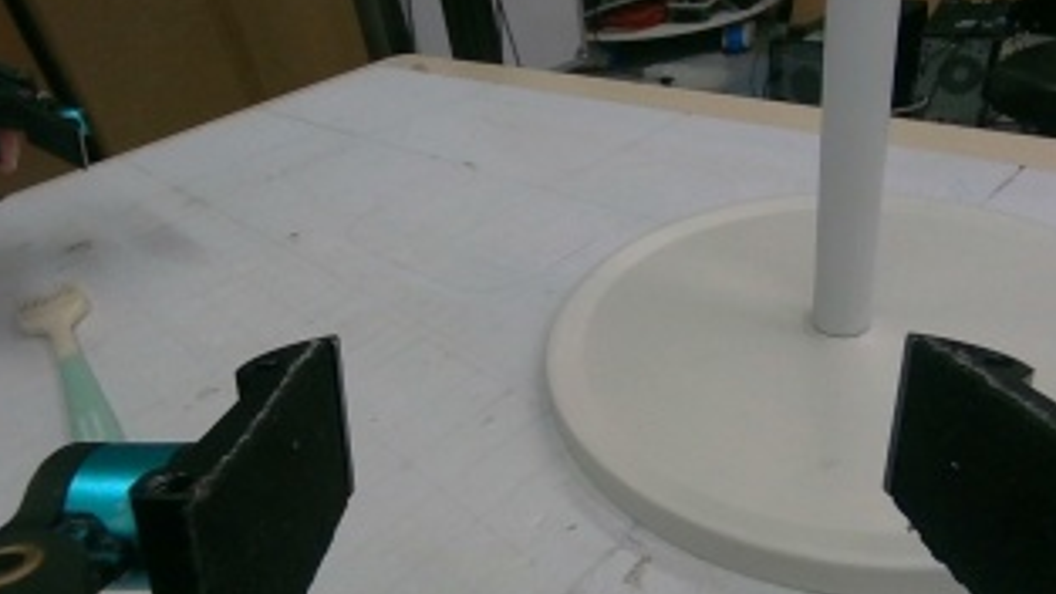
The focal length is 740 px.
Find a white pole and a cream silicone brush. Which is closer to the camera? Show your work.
White pole: at (858, 167), depth ≈ 21.4 cm
Cream silicone brush: at (48, 315), depth ≈ 38.3 cm
Depths: 21.4 < 38.3
Answer: white pole
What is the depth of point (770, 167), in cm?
39.0
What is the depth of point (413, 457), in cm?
25.0
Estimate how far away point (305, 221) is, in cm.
43.7
